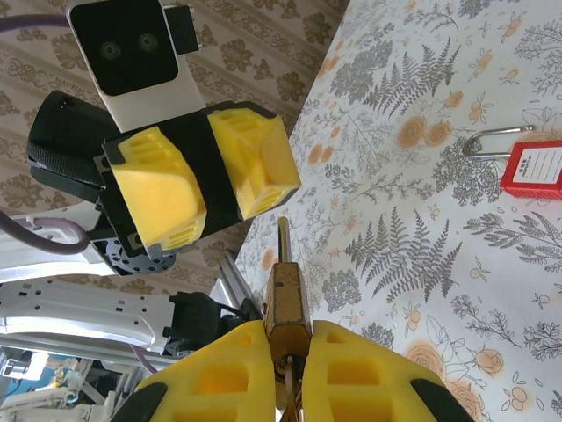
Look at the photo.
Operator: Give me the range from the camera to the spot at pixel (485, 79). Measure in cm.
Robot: 33.2 cm
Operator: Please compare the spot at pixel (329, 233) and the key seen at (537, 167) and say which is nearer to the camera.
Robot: The key seen at (537, 167)
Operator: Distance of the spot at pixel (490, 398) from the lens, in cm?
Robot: 23.4 cm
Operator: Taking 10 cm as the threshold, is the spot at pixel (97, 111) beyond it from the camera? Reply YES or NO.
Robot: YES
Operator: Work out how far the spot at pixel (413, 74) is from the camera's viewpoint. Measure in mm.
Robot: 433 mm
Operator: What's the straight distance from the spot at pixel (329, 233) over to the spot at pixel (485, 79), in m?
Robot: 0.252 m
